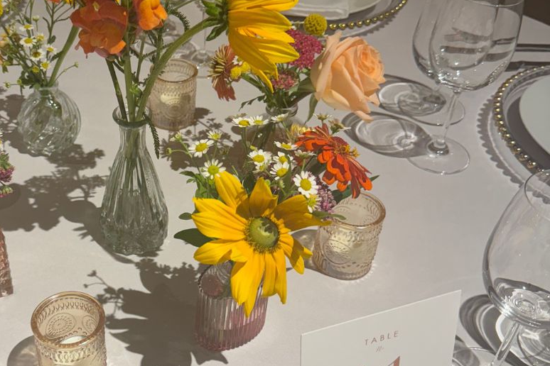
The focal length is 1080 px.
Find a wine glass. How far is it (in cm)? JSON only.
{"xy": [470, 54], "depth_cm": 114.2}
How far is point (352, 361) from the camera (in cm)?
86.8
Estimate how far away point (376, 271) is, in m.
1.067
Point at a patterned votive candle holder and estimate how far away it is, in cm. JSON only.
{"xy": [69, 345], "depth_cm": 89.5}
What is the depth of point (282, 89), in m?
1.062
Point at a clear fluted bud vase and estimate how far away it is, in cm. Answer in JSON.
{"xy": [133, 196], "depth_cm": 103.3}
